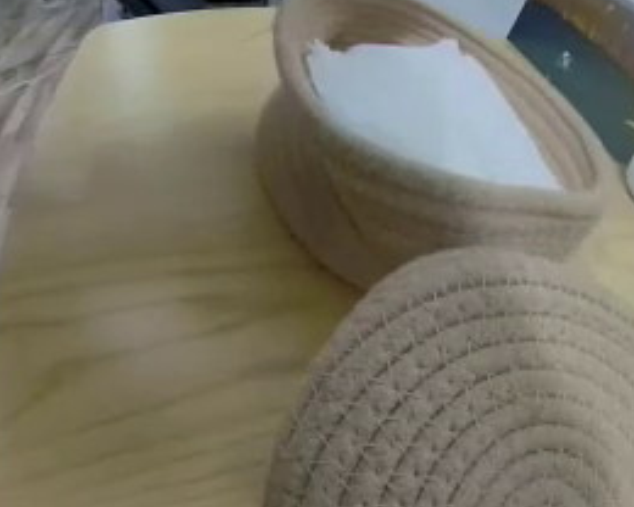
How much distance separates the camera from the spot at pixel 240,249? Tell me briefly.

I'd estimate 18.6 centimeters.

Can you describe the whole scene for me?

A light wood-patterned table fills most of the view, with a beige coiled-rope basket on it holding something white. In front is a matching round, stitched piece that looks like a lid. Part of a wood-look floor shows at the upper left, and a dark green surface shows at the upper right.

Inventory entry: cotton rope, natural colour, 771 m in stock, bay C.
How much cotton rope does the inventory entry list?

The entry lists 771 m of cotton rope.

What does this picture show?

It shows a beige rope basket and a matching round stitched piece at a light wooden table.

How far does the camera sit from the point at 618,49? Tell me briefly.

It's 26.8 centimeters away.

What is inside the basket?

A white, paper-like item is in the basket.

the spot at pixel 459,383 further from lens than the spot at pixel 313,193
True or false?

False.

